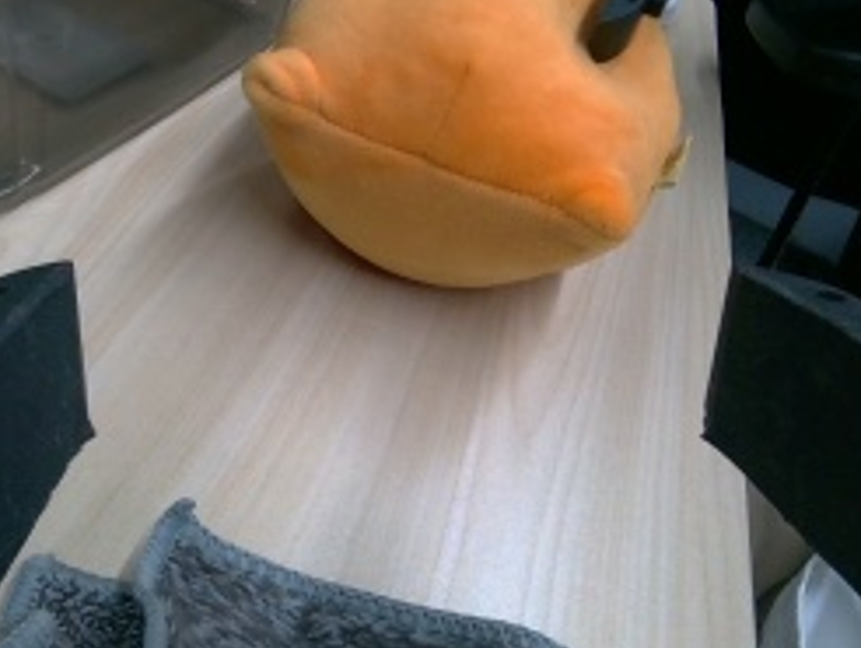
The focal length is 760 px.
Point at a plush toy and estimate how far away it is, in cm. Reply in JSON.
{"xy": [474, 152], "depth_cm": 19.8}
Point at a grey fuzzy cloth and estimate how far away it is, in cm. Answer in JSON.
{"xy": [211, 607], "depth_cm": 15.5}
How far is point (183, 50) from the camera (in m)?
0.275
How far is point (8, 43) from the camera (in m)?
0.198
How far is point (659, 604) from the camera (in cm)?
19.5
